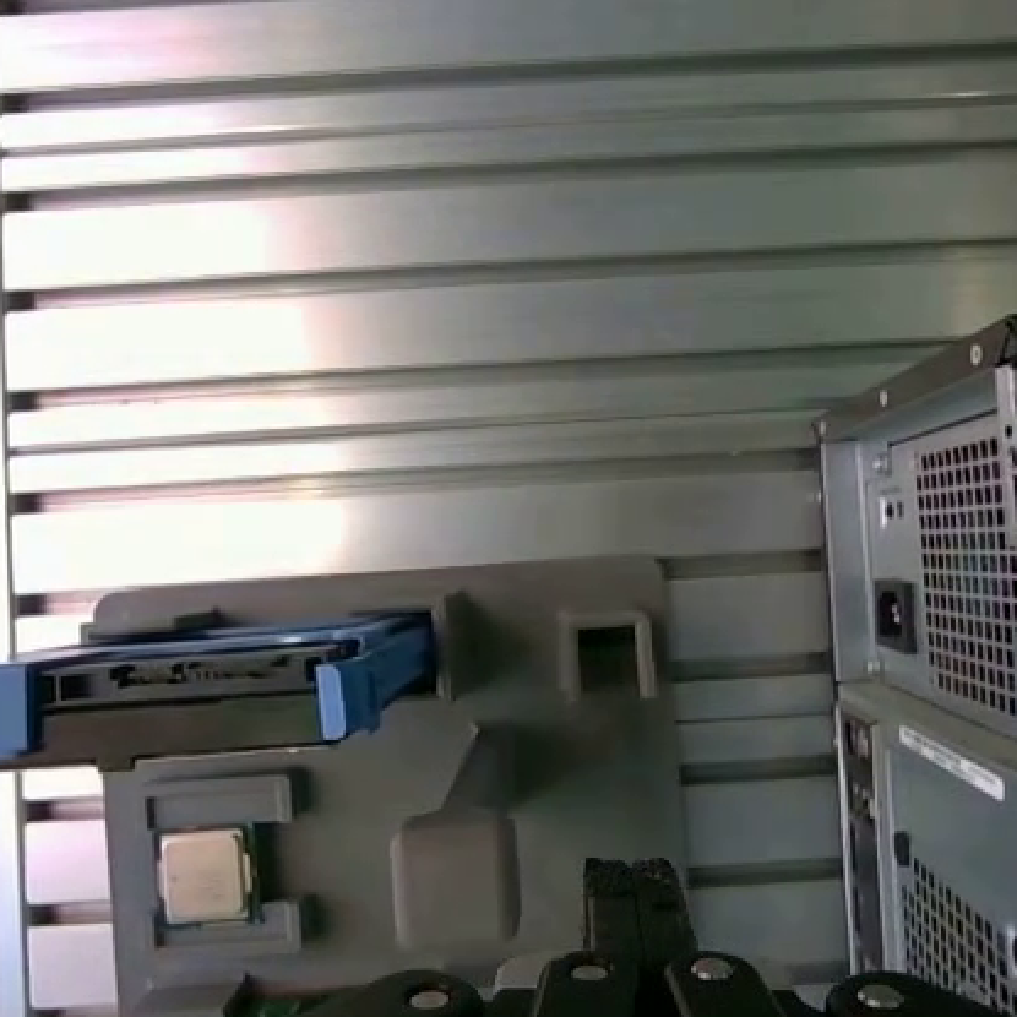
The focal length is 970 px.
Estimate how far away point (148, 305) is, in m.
0.378
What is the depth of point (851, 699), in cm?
34.7
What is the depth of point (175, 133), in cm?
38.0
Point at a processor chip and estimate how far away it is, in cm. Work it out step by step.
Location: (202, 866)
Opposite edges: (158, 880), (253, 872)
Size in pixels = sqrt((253 - 158)**2 + (880 - 872)**2) = 95 px
Real size ~ 3.5 cm
Depth = focal length * real size / size in pixels = 970 * 3.5 / 95 = 35.7 cm
